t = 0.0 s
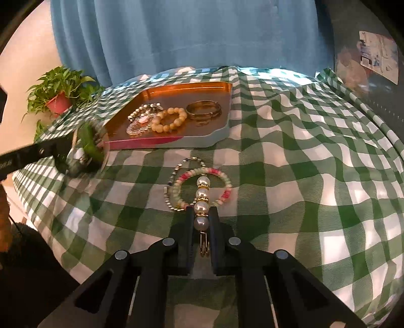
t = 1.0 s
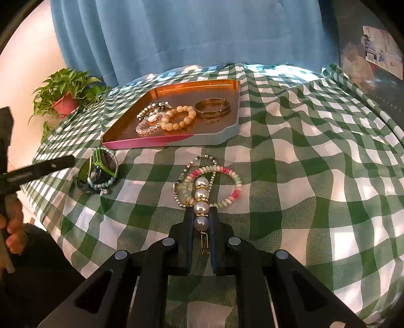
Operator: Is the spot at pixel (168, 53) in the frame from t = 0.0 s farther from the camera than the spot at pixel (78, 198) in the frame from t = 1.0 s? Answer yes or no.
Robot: yes
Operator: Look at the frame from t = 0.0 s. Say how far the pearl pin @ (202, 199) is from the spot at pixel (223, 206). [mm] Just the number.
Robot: 21
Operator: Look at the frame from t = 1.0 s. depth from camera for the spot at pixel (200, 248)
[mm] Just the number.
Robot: 112
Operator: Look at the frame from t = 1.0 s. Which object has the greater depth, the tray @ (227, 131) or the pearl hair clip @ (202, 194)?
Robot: tray
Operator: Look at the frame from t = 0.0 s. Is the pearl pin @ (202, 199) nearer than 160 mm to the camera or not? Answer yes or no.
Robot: yes
